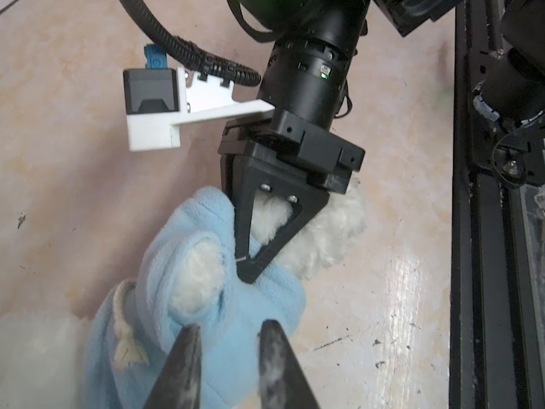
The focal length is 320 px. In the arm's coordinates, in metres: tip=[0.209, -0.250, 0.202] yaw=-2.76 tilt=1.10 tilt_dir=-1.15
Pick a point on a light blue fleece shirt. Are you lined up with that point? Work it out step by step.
Light blue fleece shirt: pixel (233, 351)
Going straight down, the gripper lands at: (235, 375)
Offset right in the image: about -0.001 m
Offset up in the image: about 0.011 m
Image right, in the arm's axes = (cos(yaw), sin(yaw)) = (cos(-2.76), sin(-2.76)) = (-0.928, -0.372)
Image up, in the arm's axes = (-sin(yaw), cos(yaw)) = (0.372, -0.928)
Move = offset right * image right + offset up * image up = -0.001 * (-0.928, -0.372) + 0.011 * (0.372, -0.928) = (0.005, -0.010) m
Goal = tip + move = (0.209, -0.250) + (0.005, -0.010) = (0.214, -0.260) m
Distance to move = sqrt(0.005^2 + (-0.010)^2) = 0.011 m
Lined up (within 0.02 m)? 0.011 < 0.02, so yes
